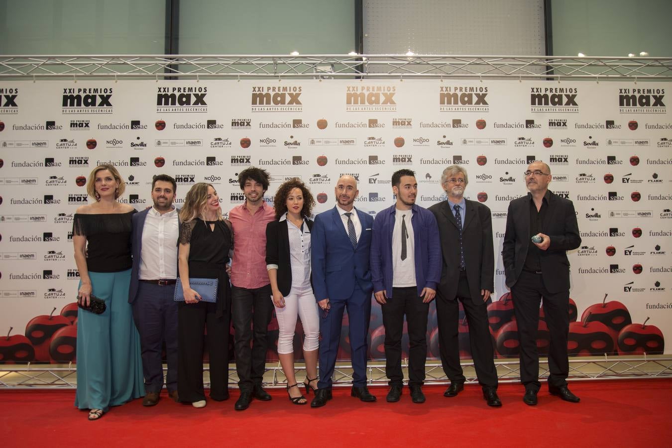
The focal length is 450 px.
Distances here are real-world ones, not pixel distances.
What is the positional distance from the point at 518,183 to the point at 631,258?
1.40 metres

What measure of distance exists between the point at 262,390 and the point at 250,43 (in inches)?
180

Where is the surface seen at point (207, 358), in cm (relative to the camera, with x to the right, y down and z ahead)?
(-131, 137, 457)

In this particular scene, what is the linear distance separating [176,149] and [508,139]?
3467mm

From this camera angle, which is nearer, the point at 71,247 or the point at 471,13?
the point at 71,247

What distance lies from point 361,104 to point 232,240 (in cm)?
200

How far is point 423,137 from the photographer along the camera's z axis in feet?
15.3

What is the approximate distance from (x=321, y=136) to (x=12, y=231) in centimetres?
333

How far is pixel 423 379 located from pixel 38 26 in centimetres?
664

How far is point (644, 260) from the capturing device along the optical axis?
4641 millimetres

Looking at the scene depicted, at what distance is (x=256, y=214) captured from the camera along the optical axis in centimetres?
388

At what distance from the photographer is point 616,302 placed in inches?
181

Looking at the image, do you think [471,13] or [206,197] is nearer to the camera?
[206,197]

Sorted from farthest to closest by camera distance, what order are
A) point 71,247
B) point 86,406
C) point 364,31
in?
point 364,31
point 71,247
point 86,406

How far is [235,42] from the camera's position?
6.19 m

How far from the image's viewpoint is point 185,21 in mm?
6164

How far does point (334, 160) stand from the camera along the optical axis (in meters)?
4.64

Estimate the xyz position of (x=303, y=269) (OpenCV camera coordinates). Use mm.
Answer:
(-269, 377, 3756)

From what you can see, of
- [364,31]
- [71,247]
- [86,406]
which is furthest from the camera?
[364,31]

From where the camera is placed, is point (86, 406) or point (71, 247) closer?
point (86, 406)

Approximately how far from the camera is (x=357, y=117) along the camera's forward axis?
469cm

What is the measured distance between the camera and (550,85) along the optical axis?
4754mm

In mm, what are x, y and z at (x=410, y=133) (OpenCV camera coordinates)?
(776, -948, 4680)
